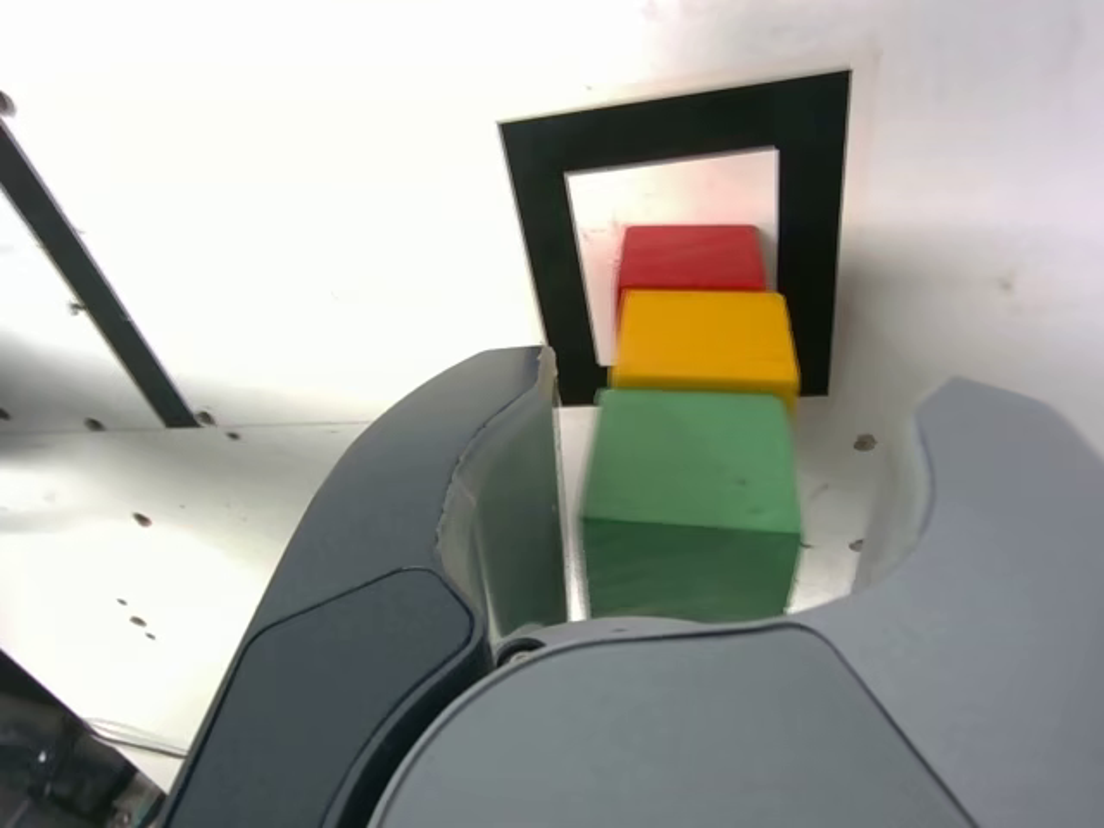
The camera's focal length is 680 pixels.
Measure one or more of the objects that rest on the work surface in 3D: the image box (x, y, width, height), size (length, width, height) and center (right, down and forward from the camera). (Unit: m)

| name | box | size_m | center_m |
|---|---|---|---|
| red block | [618, 226, 148, 83] | [0.039, 0.006, 0.035] | [0.040, -0.047, 0.195] |

